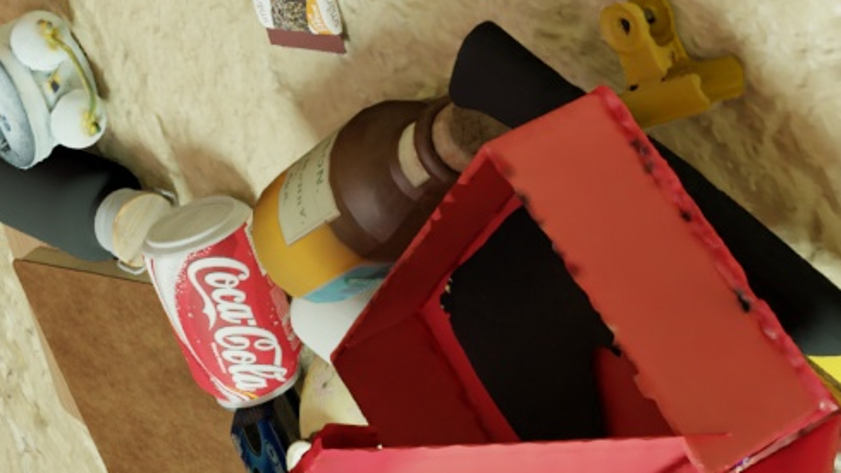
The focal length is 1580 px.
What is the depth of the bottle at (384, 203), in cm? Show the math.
Edges: (446, 97), (285, 293)
Physical size ≈ 10.9 cm
Size in the image = sqrt((446 - 285)^2 + (293 - 97)^2) = 254 px
Distance from the camera = focal length * physical size / size in the image = 1580 * 10.9 / 254 = 67.8 cm
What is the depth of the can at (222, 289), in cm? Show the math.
Edges: (184, 203), (265, 403)
Physical size ≈ 11.7 cm
Size in the image = sqrt((265 - 184)^2 + (403 - 203)^2) = 216 px
Distance from the camera = focal length * physical size / size in the image = 1580 * 11.7 / 216 = 85.6 cm
